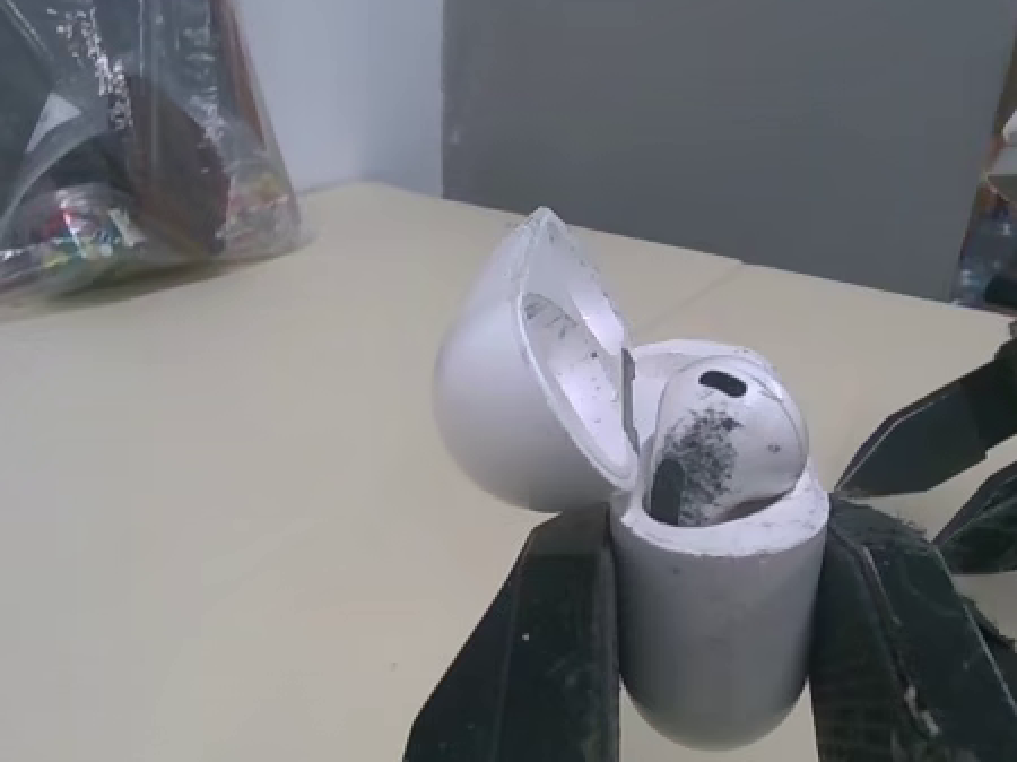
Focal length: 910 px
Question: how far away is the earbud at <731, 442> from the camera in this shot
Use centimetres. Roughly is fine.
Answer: 8 cm

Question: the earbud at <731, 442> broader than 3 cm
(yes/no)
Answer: no

